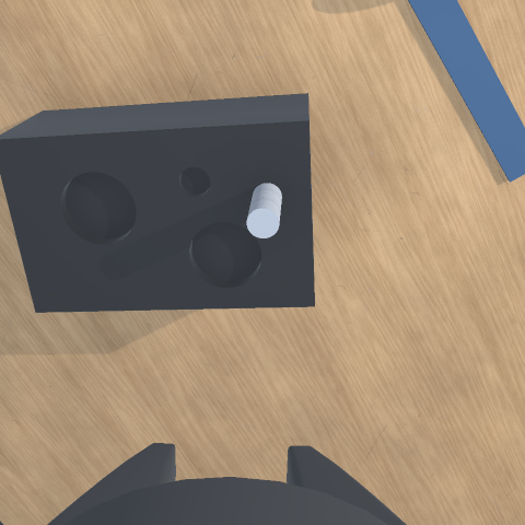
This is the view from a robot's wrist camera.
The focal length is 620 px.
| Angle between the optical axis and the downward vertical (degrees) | 26 |
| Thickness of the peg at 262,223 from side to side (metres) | 0.014 |
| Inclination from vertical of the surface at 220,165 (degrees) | 90 |
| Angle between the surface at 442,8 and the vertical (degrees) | 90 |
